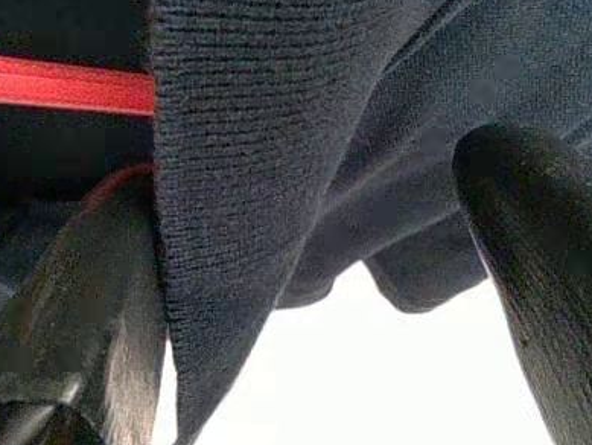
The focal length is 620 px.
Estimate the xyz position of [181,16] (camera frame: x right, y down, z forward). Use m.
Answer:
(-0.012, -0.022, 0.063)

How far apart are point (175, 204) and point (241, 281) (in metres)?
0.022

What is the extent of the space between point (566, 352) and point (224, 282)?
45 mm

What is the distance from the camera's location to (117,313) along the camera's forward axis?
0.209 feet

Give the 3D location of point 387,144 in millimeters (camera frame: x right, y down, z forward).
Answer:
(17, -15, 116)

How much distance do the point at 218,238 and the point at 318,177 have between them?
1.9 centimetres

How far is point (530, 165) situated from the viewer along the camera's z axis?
0.088 metres

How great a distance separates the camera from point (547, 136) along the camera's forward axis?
0.092 m

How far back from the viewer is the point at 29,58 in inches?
3.99

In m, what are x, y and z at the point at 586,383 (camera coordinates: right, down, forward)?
(0.030, 0.017, 0.069)

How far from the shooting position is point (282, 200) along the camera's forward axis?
88 millimetres

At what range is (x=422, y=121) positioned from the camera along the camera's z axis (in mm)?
113

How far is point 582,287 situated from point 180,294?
50mm

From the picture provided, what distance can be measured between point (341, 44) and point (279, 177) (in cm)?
1.9

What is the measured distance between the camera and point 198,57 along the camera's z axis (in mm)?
66

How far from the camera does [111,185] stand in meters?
0.084

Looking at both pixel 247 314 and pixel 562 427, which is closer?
pixel 562 427

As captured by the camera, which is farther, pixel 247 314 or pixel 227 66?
pixel 247 314

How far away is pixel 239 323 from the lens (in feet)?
0.339

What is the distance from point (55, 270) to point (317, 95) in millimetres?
39
